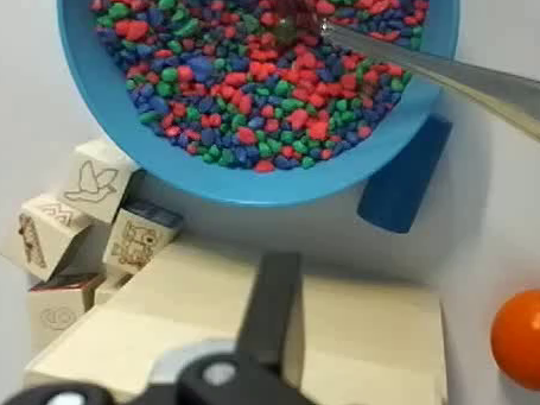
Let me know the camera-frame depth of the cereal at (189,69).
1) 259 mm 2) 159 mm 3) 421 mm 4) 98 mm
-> 3)
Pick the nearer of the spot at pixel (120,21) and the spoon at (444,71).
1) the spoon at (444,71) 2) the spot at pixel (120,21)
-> 1)
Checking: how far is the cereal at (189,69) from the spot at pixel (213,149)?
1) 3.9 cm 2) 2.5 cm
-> 1)
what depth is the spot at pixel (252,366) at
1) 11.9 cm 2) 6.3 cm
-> 1)
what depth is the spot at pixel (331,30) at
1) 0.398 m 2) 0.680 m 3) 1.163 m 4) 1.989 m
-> 1)
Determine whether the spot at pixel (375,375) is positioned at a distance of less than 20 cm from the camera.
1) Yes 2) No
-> 2)
